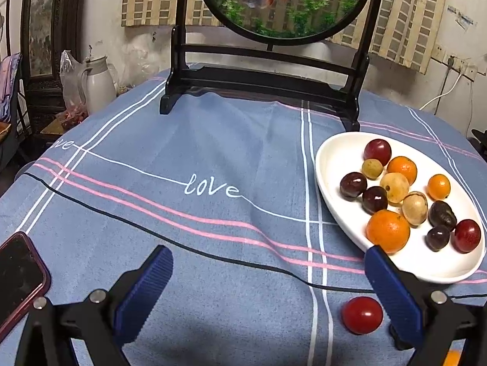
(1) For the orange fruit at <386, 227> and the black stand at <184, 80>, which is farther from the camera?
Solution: the black stand
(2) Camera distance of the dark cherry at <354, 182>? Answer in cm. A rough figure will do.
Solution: 25 centimetres
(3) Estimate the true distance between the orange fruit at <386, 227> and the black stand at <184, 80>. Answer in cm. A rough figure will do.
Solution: 42 centimetres
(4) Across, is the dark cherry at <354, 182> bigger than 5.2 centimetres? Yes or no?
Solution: no
